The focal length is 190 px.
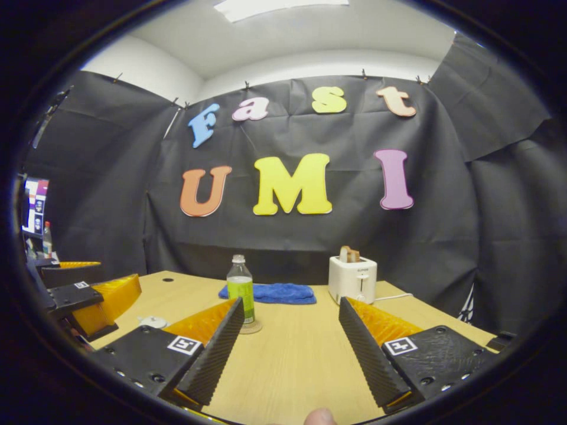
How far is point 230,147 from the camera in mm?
1056

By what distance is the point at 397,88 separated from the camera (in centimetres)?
84.7

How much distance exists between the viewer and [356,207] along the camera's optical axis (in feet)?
2.51

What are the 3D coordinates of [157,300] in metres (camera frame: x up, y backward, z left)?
(-0.353, -0.499, 0.463)

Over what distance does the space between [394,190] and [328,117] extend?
608 millimetres

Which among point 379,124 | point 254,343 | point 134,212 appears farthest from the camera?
point 134,212

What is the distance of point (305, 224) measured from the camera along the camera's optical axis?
823mm

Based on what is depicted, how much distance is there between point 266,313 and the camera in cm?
51.5

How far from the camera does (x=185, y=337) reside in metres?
0.07

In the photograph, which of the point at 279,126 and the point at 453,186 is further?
the point at 279,126

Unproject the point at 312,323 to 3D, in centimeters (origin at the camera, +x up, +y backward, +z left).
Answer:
(-34.8, -43.2, -7.6)

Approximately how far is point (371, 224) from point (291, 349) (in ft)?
2.05

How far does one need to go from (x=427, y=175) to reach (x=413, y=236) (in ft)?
1.11

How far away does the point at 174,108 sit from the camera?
1379 mm

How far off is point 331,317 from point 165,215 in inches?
43.86

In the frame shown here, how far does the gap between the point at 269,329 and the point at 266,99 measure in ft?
4.72

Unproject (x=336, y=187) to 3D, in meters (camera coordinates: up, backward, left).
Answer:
(0.129, -0.818, -0.239)

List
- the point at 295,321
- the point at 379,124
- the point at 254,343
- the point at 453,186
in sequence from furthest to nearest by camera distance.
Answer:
the point at 379,124 > the point at 453,186 > the point at 295,321 > the point at 254,343

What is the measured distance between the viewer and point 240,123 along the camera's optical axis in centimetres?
109.8

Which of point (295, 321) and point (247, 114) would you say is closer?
point (295, 321)

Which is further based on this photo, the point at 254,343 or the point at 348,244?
the point at 348,244

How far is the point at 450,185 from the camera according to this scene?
24.62 inches

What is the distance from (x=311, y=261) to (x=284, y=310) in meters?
0.31
